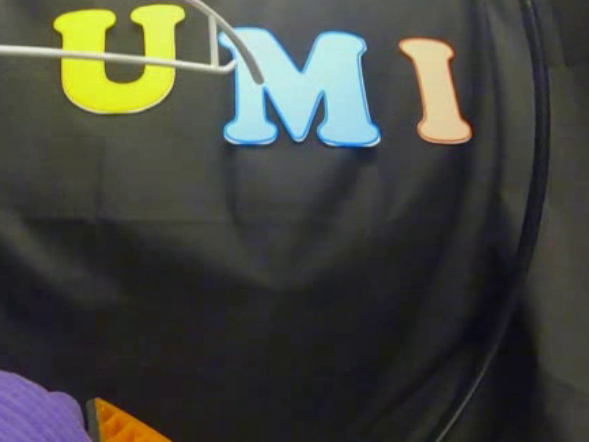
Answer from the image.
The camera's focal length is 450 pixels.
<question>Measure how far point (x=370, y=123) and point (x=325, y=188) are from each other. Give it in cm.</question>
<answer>21.3 cm</answer>
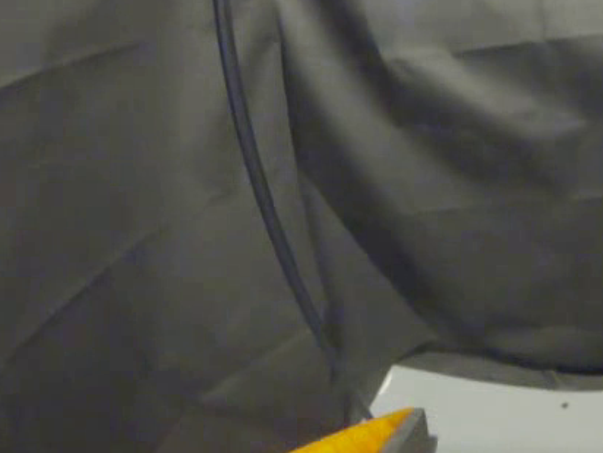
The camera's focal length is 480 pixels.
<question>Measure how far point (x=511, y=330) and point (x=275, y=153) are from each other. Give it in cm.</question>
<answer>70.2 cm</answer>
